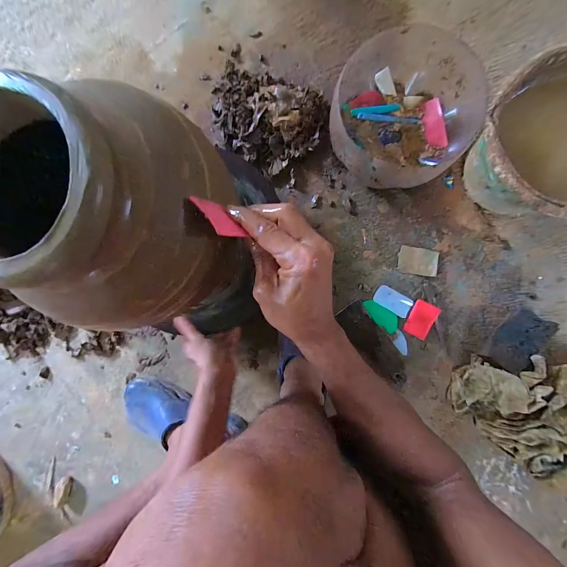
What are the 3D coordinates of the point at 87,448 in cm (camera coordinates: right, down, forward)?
(-42.9, 36.1, 60.2)

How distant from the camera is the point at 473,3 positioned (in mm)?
571

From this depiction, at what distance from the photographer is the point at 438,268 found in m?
0.555

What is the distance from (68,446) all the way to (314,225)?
721 mm

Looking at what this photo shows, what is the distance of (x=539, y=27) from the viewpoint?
0.583 metres

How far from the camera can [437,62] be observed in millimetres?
499

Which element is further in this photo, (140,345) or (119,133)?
(140,345)

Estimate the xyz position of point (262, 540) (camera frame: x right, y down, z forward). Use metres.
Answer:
(-0.008, 0.102, 0.109)

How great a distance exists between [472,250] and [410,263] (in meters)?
0.128

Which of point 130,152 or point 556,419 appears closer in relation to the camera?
point 130,152

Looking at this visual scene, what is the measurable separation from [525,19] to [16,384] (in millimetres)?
1361

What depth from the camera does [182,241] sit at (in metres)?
0.244

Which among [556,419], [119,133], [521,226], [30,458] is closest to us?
[119,133]

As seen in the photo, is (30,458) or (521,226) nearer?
(521,226)

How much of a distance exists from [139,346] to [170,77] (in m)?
0.588

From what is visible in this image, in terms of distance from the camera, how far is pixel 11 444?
604 mm

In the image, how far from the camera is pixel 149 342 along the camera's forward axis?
0.597 meters

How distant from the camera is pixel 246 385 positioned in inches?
22.74

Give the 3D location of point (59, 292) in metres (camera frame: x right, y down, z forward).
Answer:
(-0.177, 0.007, 0.217)

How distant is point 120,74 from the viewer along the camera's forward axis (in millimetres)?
593

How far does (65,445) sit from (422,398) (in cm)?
77.1

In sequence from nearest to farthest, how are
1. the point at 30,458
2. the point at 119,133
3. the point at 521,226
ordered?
1. the point at 119,133
2. the point at 521,226
3. the point at 30,458

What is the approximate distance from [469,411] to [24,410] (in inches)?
37.04
